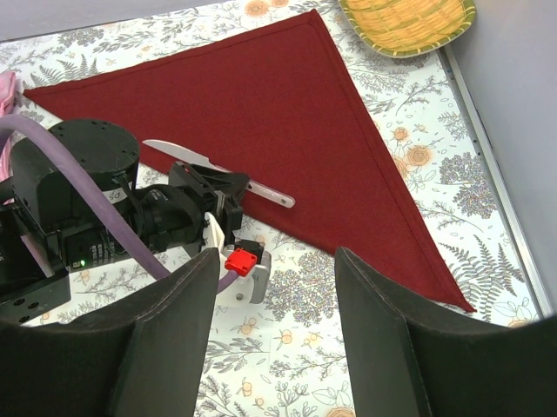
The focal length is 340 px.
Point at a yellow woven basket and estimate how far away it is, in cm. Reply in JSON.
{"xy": [399, 28], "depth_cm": 51.0}
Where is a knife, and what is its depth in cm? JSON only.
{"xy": [172, 149], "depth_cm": 45.2}
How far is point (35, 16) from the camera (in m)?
0.58
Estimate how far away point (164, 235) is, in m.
0.29
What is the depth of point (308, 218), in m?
0.42
